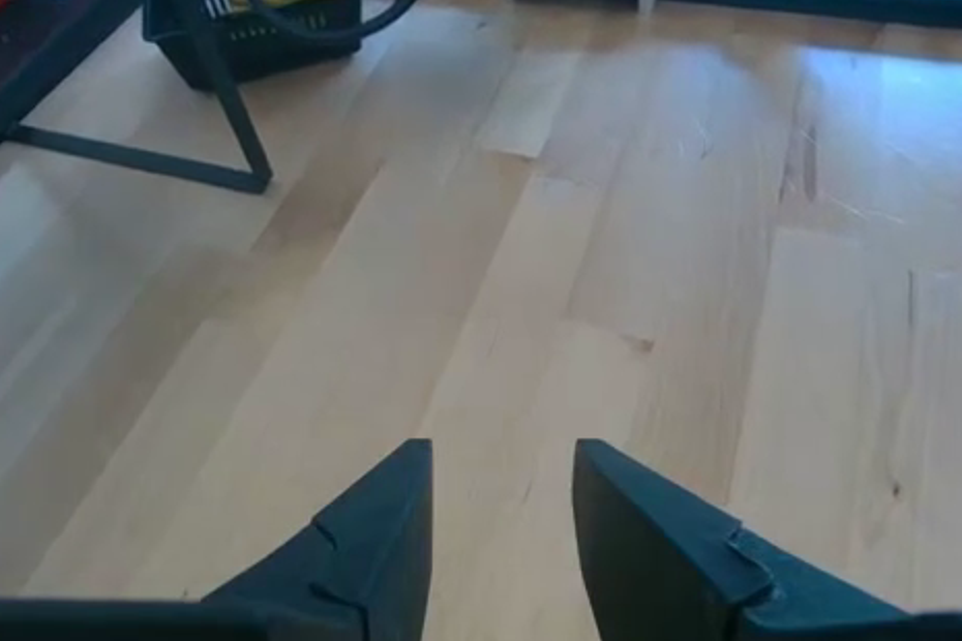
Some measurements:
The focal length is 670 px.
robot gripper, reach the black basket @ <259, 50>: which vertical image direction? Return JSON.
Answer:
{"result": "up"}
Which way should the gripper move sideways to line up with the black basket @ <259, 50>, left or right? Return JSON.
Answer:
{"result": "left"}
